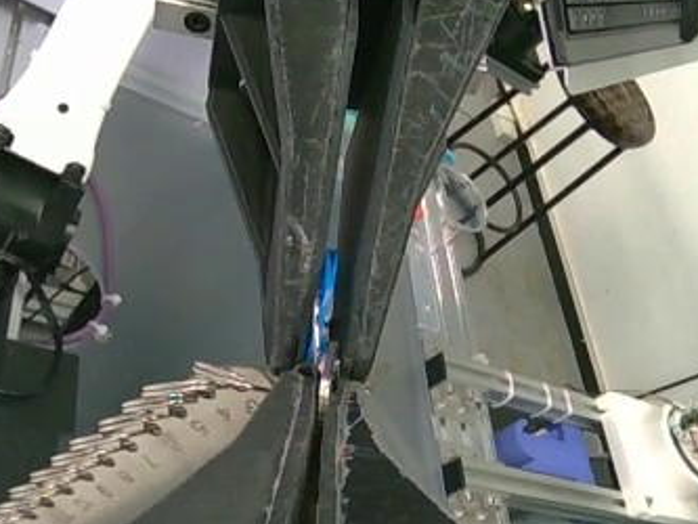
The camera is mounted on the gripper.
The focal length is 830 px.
The image puts pixel [340, 3] at a depth of 0.141m.
The image puts pixel [447, 504] at a depth of 0.778m.
The image puts pixel [692, 390] at a depth of 2.289m.
The image puts pixel [497, 131] at a depth of 2.897m.
The image puts pixel [581, 204] at a depth of 2.828m.
